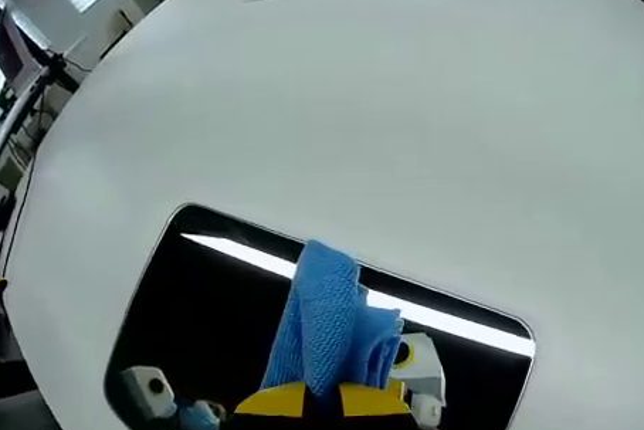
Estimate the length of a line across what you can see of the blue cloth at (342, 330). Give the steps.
Physical size: about 4.6 cm
Opposite edges: (284, 313), (398, 347)
Size in the image = sqrt((398 - 284)^2 + (347 - 313)^2) = 119 px
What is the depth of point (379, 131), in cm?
18.0
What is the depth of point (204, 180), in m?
0.205
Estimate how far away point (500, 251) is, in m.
0.132
